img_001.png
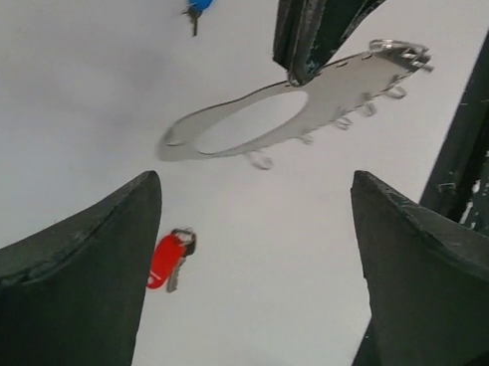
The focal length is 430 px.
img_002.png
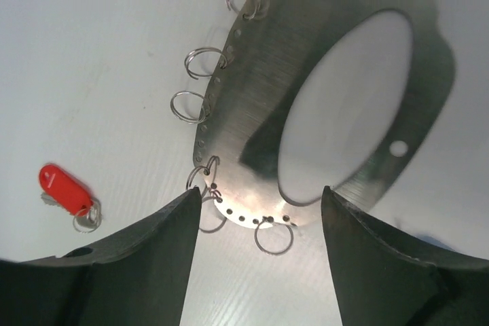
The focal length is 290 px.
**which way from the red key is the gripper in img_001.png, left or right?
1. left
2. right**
2. right

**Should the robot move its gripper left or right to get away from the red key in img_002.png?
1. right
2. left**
1. right

